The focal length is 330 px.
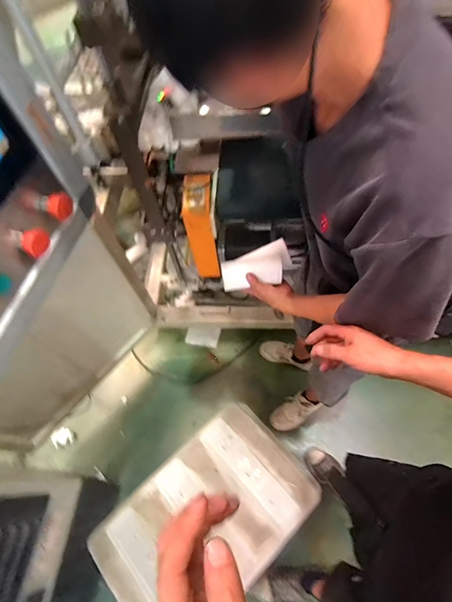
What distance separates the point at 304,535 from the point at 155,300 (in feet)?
3.921

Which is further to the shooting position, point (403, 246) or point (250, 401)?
point (250, 401)

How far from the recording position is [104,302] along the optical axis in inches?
47.07

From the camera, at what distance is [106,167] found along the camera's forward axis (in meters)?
1.069

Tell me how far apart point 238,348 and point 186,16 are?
1.403 m

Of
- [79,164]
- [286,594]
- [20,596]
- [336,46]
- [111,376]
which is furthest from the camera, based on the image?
[111,376]

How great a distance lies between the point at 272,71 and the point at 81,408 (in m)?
1.523

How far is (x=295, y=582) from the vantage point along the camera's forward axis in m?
1.126

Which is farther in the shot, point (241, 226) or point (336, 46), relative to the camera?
point (241, 226)

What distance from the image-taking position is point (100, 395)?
158.8 centimetres

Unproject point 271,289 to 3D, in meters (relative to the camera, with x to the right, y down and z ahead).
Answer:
(0.099, -0.026, 0.726)

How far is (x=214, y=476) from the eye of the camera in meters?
1.015

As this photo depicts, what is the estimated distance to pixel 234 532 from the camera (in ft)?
3.061

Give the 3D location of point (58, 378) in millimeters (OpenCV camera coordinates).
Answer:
(-631, 293, 1237)

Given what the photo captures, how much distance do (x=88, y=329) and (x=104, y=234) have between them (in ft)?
1.305

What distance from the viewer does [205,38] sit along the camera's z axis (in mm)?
342

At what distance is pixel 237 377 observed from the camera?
157.3 cm

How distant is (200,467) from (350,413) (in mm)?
789

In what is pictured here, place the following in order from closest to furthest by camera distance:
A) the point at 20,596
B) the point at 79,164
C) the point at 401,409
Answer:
the point at 79,164
the point at 20,596
the point at 401,409

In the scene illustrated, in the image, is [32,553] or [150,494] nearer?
[32,553]

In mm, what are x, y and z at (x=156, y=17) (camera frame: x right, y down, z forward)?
(-70, -285, 331)

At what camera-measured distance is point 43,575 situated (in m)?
0.824

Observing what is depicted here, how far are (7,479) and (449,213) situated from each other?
36.28 inches
